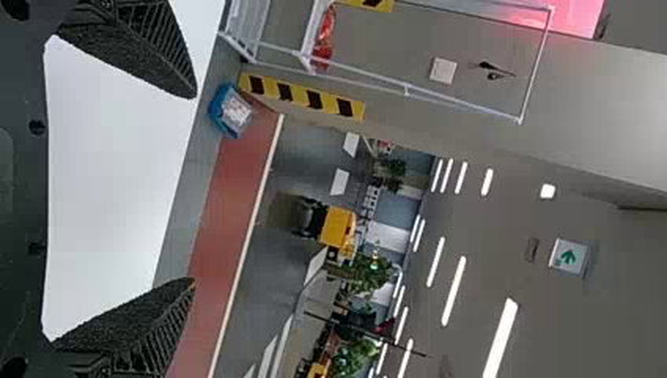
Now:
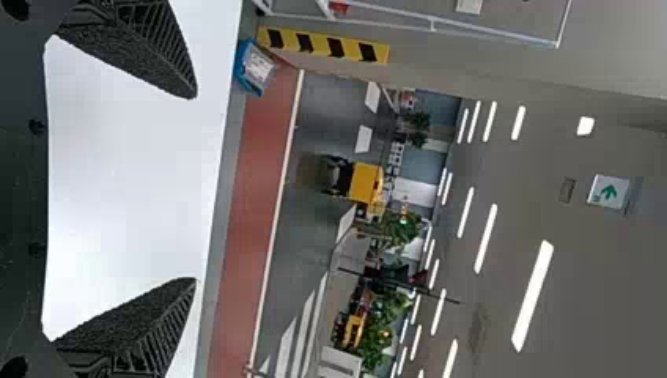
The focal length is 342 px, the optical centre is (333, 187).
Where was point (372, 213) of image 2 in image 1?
[343, 256]
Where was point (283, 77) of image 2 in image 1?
[262, 122]
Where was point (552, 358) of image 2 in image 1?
out of view
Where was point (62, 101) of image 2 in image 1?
out of view
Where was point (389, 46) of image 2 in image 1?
[365, 104]
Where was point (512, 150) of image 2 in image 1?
[481, 205]
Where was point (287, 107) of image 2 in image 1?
[263, 149]
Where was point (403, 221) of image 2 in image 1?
[374, 266]
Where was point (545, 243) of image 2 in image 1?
[509, 300]
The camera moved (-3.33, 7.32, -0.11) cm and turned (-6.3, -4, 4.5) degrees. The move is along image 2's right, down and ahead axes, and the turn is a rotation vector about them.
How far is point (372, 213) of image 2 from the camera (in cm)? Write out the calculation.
In image 1: (343, 256)
Lens distortion: small
Corrected for the turn = (343, 256) rotated by (6.3, 4, -4.5) degrees = (371, 216)
Shift in y = 216 - 213 = 3 px, too small to triangulate
Estimated depth ≈ 889.8 cm
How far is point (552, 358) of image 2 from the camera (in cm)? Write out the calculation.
In image 1: out of view, so can't triangulate
Estimated depth ≈ 304.5 cm
